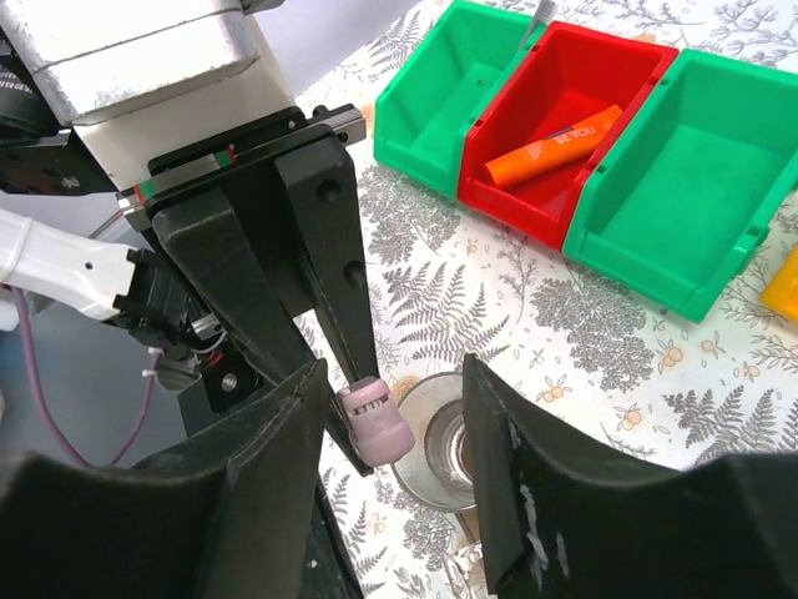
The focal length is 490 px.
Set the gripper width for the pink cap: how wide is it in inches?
Around 0.8 in across.
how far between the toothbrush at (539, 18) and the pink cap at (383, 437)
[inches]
Looks like 17.0 in.
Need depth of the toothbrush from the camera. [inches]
I'd say 17.6 in.
